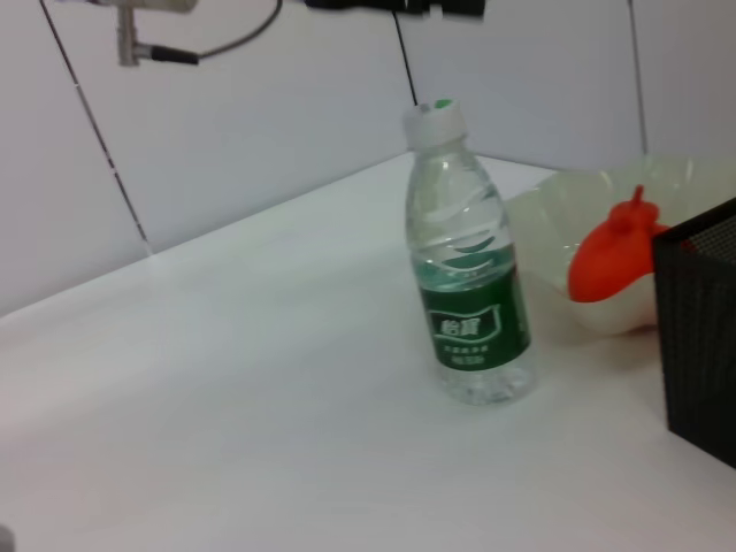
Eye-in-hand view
- Picture-wise, does getting the fruit plate at pixel <553, 215> to the pen holder at pixel <696, 301> require moving it down or up? Format: JSON
- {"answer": "down"}
- right or left: where does the bottle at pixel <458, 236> have to go to get to the pen holder at pixel <696, 301>? Format: JSON
- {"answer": "right"}
- Imagine the robot picked up the bottle and placed it at the fruit plate at pixel <553, 215>. Would it have moved the object closer to the camera or farther from the camera? Format: JSON
- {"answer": "farther"}
- If the pen holder at pixel <696, 301> were pushed to the fruit plate at pixel <553, 215>, would it move closer to the viewer or farther from the viewer? Format: JSON
- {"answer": "farther"}
